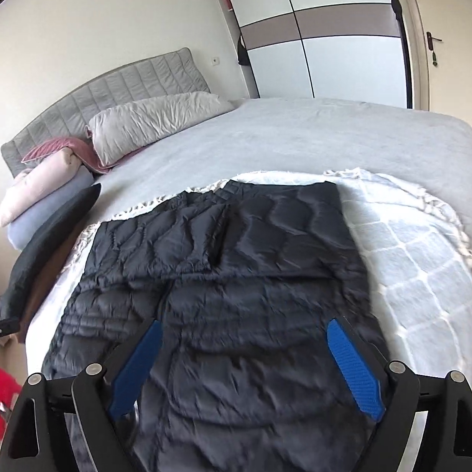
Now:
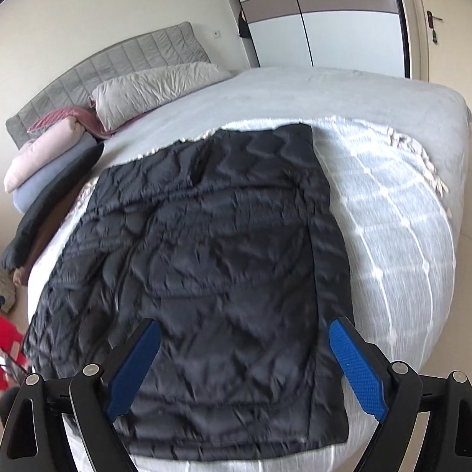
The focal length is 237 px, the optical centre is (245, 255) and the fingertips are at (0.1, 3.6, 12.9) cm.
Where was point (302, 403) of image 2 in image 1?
out of view
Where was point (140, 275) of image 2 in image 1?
[160, 382]
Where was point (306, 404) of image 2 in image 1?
out of view
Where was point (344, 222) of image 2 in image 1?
[385, 321]
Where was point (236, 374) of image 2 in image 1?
out of view
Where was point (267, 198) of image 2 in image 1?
[302, 294]
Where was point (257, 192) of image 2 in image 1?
[291, 287]
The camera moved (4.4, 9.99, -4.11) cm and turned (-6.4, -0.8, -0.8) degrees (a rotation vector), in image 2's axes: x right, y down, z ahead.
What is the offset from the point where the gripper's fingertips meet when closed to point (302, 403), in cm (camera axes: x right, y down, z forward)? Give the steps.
Same point in image 1: out of view, so can't triangulate
Depth by eye ≈ 15.1 cm
Right of the camera ≈ 4.4 cm
Down from the camera ≈ 11.2 cm
From the fingertips = (right, down, depth) - fingertips = (4.4, 11.2, 15.1) - (0.1, 3.6, 12.9) = (4.3, 7.6, 2.2) cm
Is that point where the fingertips would close? no
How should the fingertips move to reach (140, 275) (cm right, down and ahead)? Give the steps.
Same point in image 1: (160, 382)
Lens distortion: too large to triangulate
Depth by eye ≈ 29.7 cm
Right of the camera ≈ -14.2 cm
Down from the camera ≈ 2.8 cm
From the fingertips = (right, down, depth) - fingertips = (-14.2, 2.8, 29.7) - (0.1, 3.6, 12.9) = (-14.3, -0.8, 16.8) cm
Is that point where the fingertips would close? no
